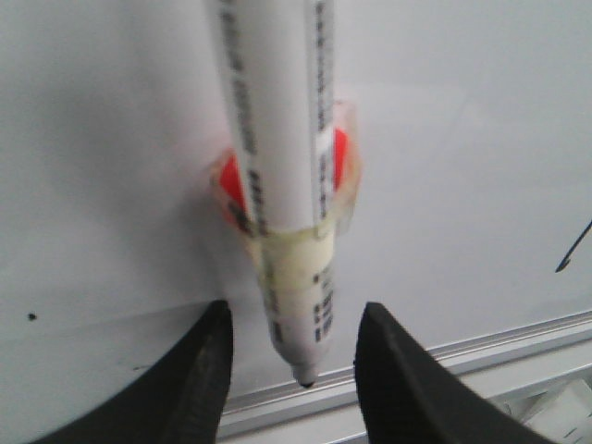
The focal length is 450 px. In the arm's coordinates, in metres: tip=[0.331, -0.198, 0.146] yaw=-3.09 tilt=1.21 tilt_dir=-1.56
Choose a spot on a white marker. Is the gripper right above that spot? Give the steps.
White marker: at (274, 43)
Spot straight below the gripper: (295, 333)
Error right in the picture ≈ -0.015 m
Error up in the picture ≈ -0.015 m, after correcting for the viewing angle (in raw pixels, the point is above the landing spot)
Picture right, in the arm's axes = (cos(yaw), sin(yaw)) = (cos(-3.09), sin(-3.09)) = (-0.999, -0.052)
Picture up, in the arm's axes = (-sin(yaw), cos(yaw)) = (0.052, -0.999)
Move = error right × picture right + error up × picture up = -0.015 × (-0.999, -0.052) + (-0.015) × (0.052, -0.999) = (0.014, 0.016) m
New position = tip + move = (0.331, -0.198) + (0.014, 0.016) = (0.345, -0.182) m
Length of the move = √(0.014² + 0.016²) = 0.021 m
Lined up (within 0.02 m)? 0.021 ≥ 0.02, so no
